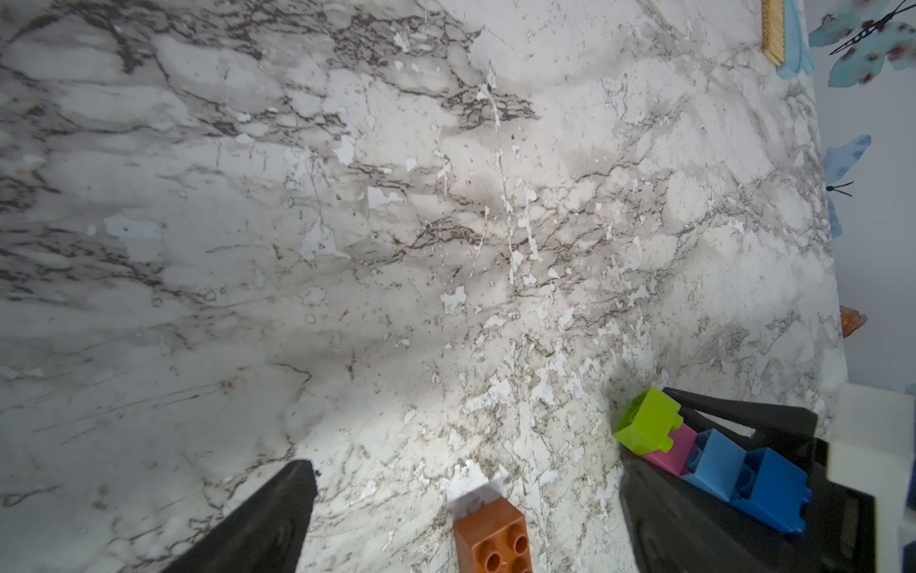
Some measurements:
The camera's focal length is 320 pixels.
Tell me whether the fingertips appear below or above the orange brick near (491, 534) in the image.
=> Above.
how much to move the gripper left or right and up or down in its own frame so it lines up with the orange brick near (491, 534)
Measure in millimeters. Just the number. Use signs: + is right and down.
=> [14, 77]
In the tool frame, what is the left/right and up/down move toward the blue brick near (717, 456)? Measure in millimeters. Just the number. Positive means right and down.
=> [146, 73]
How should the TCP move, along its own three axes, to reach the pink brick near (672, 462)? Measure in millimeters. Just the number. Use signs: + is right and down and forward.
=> [127, 85, 67]
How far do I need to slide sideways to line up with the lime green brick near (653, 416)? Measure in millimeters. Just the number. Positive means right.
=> 117
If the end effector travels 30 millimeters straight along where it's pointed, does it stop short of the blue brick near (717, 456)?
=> Yep.
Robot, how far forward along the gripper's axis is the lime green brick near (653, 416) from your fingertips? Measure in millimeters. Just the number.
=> 81
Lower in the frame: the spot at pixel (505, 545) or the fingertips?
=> The spot at pixel (505, 545).
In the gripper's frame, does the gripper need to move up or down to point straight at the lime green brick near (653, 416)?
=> down
